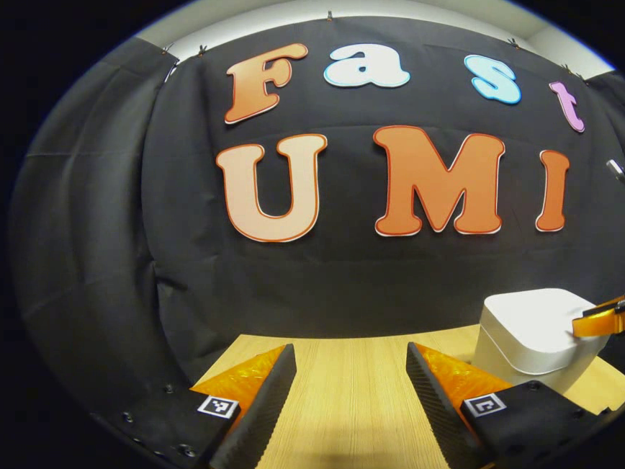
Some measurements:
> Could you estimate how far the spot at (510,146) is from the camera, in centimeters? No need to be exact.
42 cm
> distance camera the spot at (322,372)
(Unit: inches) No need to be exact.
20 in
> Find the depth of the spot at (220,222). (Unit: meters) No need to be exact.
0.63 m
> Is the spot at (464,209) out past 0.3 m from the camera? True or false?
True
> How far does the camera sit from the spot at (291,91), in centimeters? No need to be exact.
51 cm
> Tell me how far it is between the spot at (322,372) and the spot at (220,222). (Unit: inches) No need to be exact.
22 in
